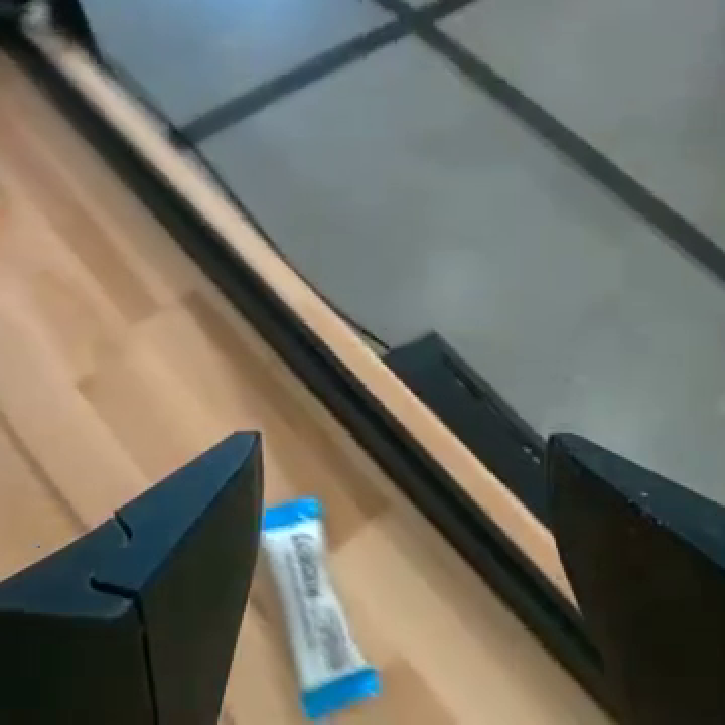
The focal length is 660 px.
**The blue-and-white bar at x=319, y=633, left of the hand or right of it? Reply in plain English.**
The blue-and-white bar at x=319, y=633 lies to the gripper's left.

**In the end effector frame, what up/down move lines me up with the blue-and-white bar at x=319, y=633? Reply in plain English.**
In the eye-in-hand camera, the up/down gap between the gripper's aim and the blue-and-white bar at x=319, y=633 is 16.3 cm down.

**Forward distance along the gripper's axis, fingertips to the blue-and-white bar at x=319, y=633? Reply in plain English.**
The remaining forward travel before the fingers are even with the blue-and-white bar at x=319, y=633 is 13.6 cm.

